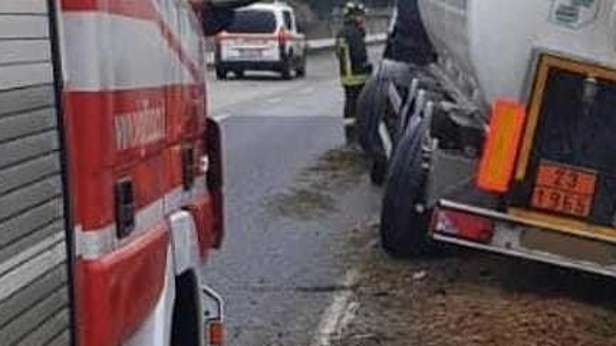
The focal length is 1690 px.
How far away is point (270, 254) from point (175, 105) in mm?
8142

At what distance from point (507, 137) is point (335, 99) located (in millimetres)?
23941

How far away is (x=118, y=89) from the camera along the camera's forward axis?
3.89 meters

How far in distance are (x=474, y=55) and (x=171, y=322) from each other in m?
5.83

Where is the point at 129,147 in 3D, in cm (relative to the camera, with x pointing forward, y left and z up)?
(406, 43, 6)

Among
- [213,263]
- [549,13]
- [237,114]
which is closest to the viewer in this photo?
[549,13]

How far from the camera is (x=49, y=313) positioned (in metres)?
3.33

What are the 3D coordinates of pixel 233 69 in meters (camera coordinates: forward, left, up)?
(43.93, 1.94, 2.69)

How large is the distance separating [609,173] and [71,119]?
22.6ft

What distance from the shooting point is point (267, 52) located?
43257mm

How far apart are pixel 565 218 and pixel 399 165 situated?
84.1 inches

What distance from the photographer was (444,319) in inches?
407

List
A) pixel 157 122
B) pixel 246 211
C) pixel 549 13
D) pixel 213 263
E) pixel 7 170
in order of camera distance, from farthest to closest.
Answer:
pixel 246 211, pixel 213 263, pixel 549 13, pixel 157 122, pixel 7 170

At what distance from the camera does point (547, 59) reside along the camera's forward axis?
9.82 m

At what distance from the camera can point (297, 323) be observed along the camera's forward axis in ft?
33.9

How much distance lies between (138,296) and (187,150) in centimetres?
126

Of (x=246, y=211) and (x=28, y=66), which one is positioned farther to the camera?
(x=246, y=211)

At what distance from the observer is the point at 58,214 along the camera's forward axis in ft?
11.2

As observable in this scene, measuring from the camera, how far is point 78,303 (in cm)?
352

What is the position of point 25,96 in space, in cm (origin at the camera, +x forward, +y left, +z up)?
(322, 54, 15)

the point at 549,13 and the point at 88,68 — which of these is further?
the point at 549,13

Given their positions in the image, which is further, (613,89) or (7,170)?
(613,89)

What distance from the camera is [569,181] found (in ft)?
33.3
